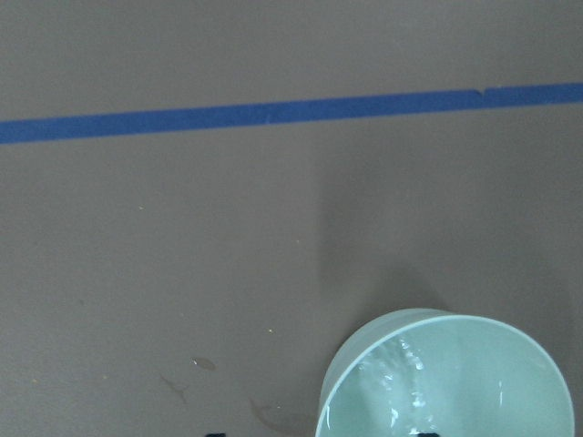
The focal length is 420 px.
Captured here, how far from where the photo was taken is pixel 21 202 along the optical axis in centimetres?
20.1

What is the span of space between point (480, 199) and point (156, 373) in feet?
0.630

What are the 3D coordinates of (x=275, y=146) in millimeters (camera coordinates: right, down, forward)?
(-8, -37, 209)

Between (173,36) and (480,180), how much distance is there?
0.556 feet

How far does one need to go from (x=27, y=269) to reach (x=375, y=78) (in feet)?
0.640

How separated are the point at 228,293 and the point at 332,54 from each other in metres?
0.130

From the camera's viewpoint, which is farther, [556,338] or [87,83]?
[556,338]

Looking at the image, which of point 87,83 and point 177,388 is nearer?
point 87,83

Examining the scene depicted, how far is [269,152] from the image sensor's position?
0.209 metres

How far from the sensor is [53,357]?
0.212m

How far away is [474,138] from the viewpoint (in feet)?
0.719

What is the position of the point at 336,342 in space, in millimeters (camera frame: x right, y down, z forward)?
(24, 65, 226)

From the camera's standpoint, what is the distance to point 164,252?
0.691 ft

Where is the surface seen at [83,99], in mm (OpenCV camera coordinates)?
(-98, -57, 198)

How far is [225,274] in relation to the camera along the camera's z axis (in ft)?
0.705

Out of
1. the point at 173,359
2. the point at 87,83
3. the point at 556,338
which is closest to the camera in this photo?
the point at 87,83

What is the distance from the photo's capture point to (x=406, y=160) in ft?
0.711

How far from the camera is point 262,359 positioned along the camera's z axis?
22.2 cm

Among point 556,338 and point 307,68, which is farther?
point 556,338

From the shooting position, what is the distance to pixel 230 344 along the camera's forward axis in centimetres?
22.0

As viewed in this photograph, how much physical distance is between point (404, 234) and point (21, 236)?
19.0 cm

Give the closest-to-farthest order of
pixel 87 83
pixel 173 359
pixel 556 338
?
pixel 87 83 → pixel 173 359 → pixel 556 338

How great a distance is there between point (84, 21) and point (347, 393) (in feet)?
0.727
